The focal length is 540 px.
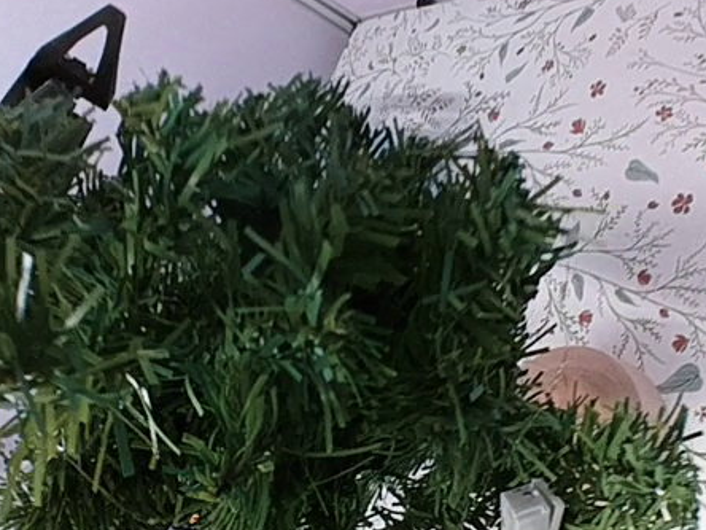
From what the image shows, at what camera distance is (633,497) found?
125mm

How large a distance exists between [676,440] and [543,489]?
5.8cm

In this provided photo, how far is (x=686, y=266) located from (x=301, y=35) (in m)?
0.734

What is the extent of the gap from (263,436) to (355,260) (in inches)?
1.57

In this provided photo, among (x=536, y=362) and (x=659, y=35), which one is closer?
(x=536, y=362)

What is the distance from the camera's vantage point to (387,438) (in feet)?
0.402

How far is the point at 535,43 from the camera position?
0.499 metres

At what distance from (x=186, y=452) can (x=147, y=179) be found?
0.062 m

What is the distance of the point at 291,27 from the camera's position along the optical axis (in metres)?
0.846

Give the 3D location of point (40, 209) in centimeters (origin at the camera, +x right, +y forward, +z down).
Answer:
(-7.6, 11.7, -1.4)

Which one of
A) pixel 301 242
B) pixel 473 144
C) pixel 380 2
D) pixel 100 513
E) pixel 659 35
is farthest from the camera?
pixel 380 2

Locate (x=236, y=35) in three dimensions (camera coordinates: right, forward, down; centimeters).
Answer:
(-18.9, 80.3, -36.5)

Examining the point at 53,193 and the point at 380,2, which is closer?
the point at 53,193

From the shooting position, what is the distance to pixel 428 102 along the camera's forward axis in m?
0.607

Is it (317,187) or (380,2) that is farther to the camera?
(380,2)

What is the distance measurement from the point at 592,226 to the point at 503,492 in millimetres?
269

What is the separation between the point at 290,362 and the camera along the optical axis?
10.1 centimetres

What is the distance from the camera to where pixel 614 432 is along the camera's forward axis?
14.1 centimetres

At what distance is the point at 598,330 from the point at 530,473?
0.216m

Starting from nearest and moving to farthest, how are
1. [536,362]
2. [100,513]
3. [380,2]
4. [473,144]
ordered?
1. [100,513]
2. [536,362]
3. [473,144]
4. [380,2]

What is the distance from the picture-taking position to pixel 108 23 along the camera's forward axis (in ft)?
0.963

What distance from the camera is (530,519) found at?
0.159 metres

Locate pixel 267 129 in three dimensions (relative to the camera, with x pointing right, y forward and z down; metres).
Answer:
(-0.019, 0.119, -0.031)
